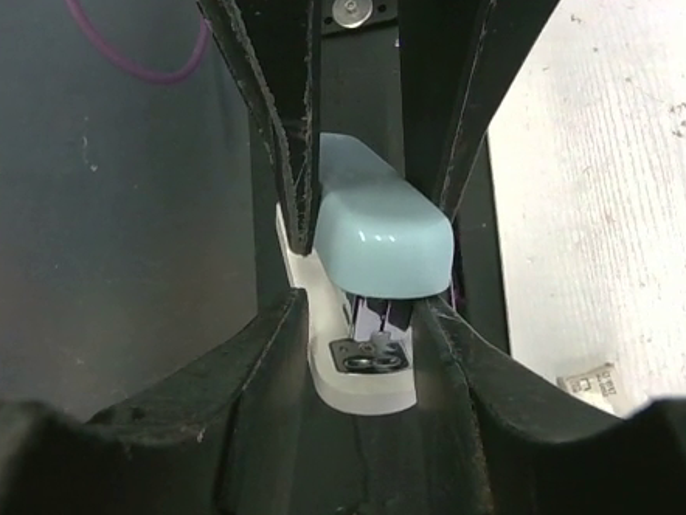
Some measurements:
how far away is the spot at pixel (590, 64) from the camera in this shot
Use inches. Maybe 15.0 in.
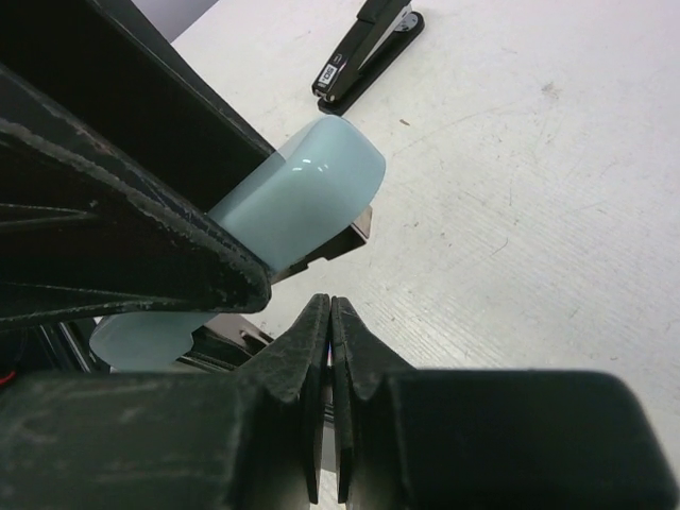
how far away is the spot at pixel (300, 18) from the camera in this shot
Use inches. Maybe 20.5 in.
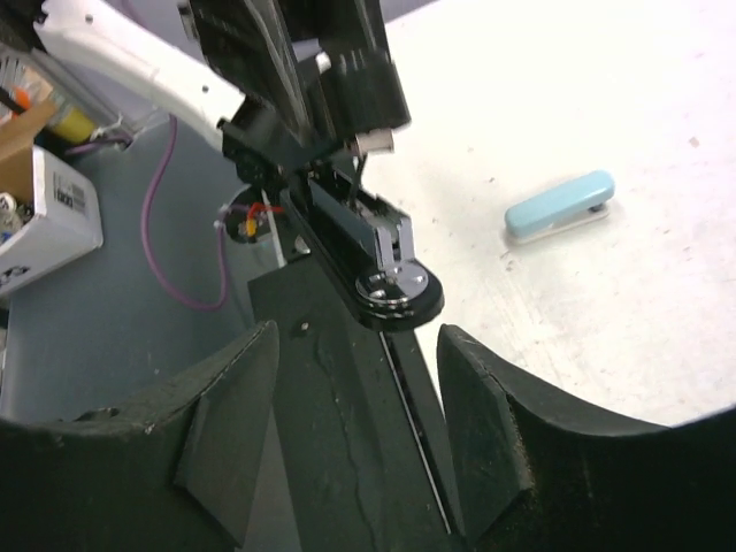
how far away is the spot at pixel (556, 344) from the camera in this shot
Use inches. Maybe 16.7 in.
